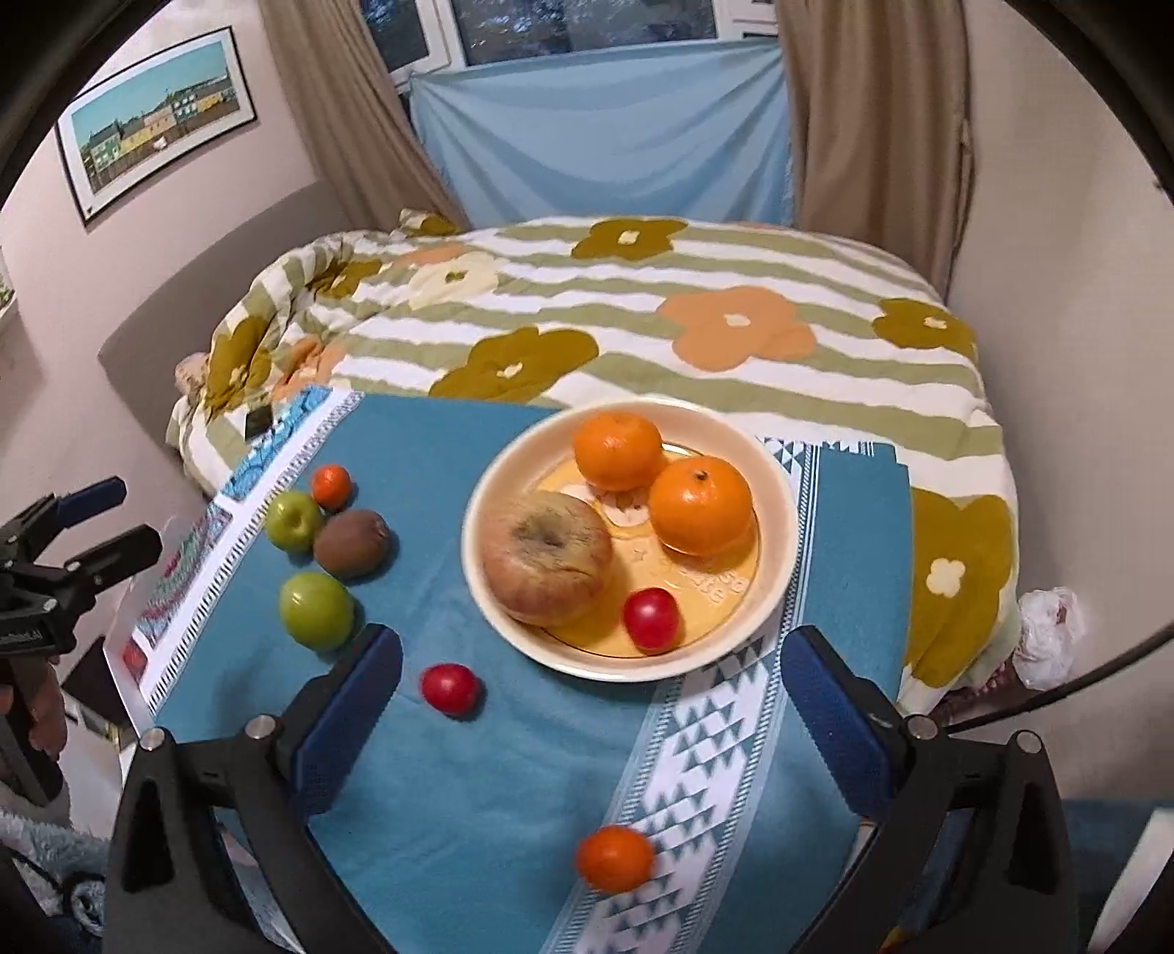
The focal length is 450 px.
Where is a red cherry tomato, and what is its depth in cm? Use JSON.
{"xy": [449, 688], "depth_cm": 22.2}
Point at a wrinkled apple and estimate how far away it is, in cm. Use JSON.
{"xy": [546, 558], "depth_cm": 21.3}
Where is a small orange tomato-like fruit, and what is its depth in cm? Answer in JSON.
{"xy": [615, 858], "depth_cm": 15.4}
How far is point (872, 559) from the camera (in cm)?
24.0
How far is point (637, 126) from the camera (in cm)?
103.5
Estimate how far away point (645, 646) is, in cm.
22.3
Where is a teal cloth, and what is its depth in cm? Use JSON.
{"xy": [455, 792], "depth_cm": 20.5}
